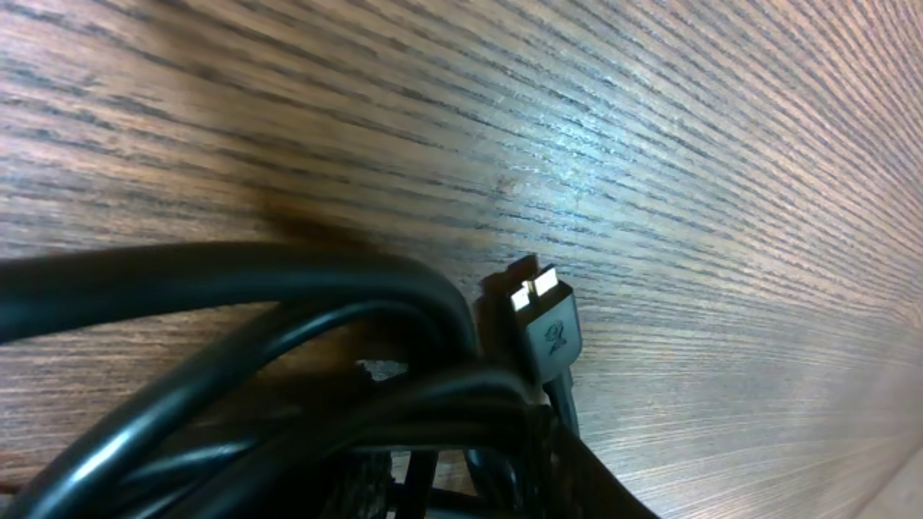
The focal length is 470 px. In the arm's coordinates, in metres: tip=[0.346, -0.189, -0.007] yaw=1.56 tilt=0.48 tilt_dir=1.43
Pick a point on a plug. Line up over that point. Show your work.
Plug: pixel (541, 312)
Where the gripper would land: (457, 426)
Error right in the picture ≈ 0.020 m
Error up in the picture ≈ 0.020 m
Picture right, in the arm's axes = (cos(yaw), sin(yaw)) = (cos(1.56), sin(1.56)) = (0.011, 1.000)
Picture up, in the arm's axes = (-sin(yaw), cos(yaw)) = (-1.000, 0.011)
Move = error right × picture right + error up × picture up = 0.020 × (0.011, 1.000) + 0.020 × (-1.000, 0.011) = (-0.020, 0.020) m
New position = tip + move = (0.346, -0.189) + (-0.020, 0.020) = (0.326, -0.169) m
Length of the move = √((-0.020)² + 0.020²) = 0.028 m
Lined up before moving (within 0.02 m)? 0.028 ≥ 0.02, so no
